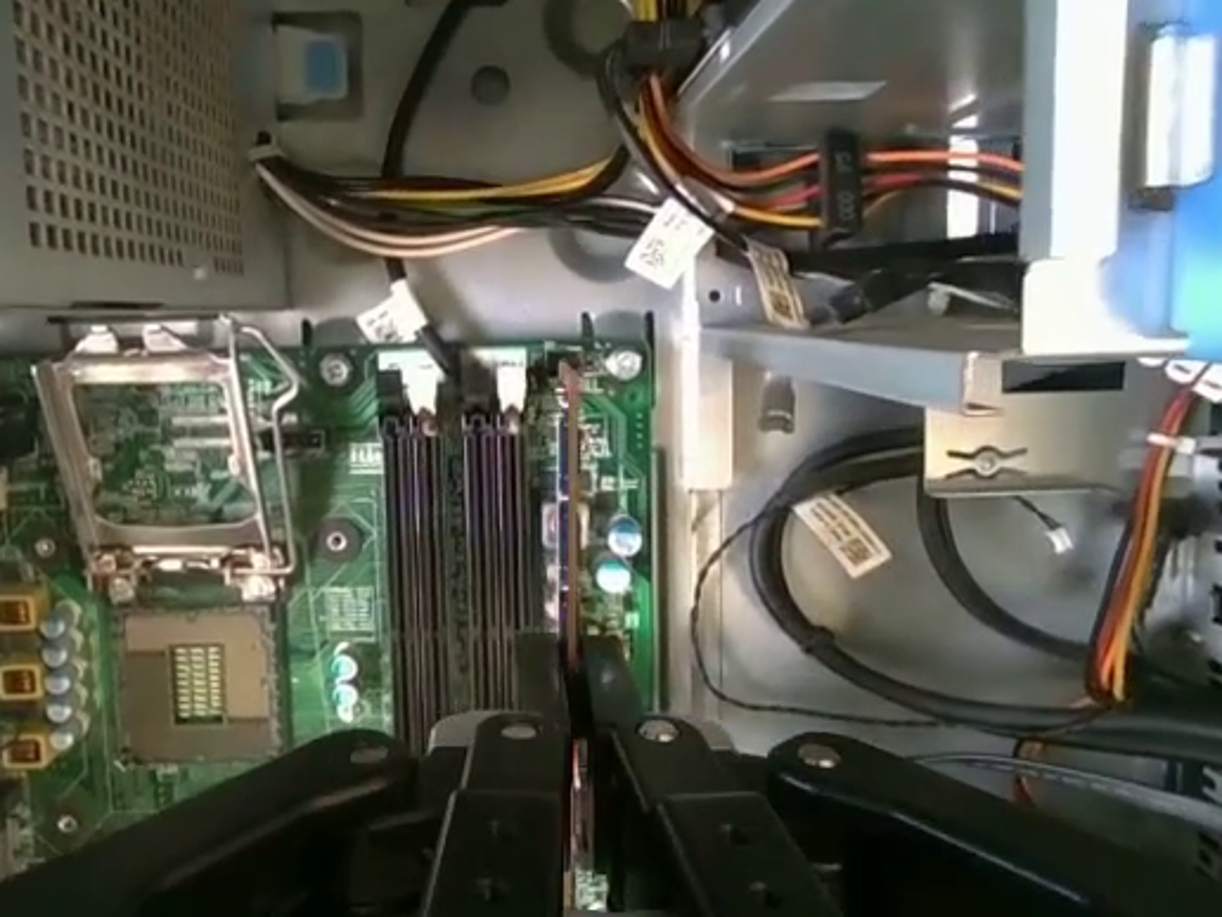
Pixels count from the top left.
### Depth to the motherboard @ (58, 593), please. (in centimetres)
The depth is 24 cm.

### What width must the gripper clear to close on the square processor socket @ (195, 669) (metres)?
It measures about 0.04 m.

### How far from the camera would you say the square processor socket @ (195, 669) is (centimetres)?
24 cm or so.

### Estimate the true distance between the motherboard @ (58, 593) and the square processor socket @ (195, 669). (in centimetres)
Just about 4 cm.

